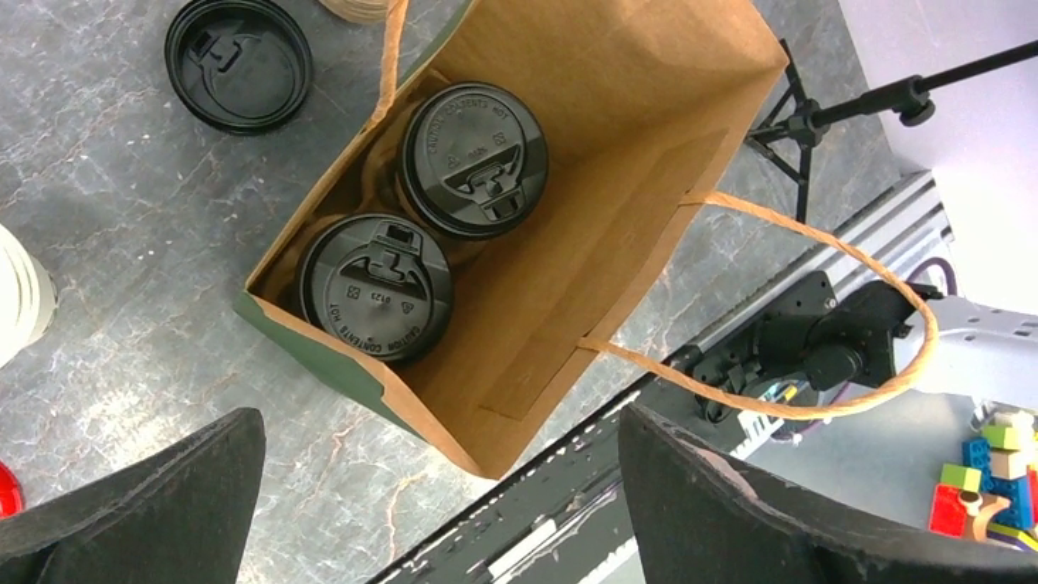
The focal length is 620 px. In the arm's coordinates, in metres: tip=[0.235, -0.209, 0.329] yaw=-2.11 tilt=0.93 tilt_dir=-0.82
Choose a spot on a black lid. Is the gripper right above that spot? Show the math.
Black lid: pixel (238, 53)
Going straight down, the gripper lands at: (381, 398)
Offset right in the picture ≈ -0.038 m
Offset up in the picture ≈ 0.214 m
Picture right, in the arm's axes = (cos(yaw), sin(yaw)) = (cos(-2.11), sin(-2.11)) = (-0.513, -0.858)
Picture up, in the arm's axes = (-sin(yaw), cos(yaw)) = (0.858, -0.513)
Move = offset right × picture right + offset up × picture up = -0.038 × (-0.513, -0.858) + 0.214 × (0.858, -0.513) = (0.203, -0.077) m
Goal = tip + move = (0.235, -0.209) + (0.203, -0.077) = (0.438, -0.286) m
Length of the move = √(0.203² + (-0.077)²) = 0.217 m
Lined up (within 0.02 m)? 0.217 ≥ 0.02, so no
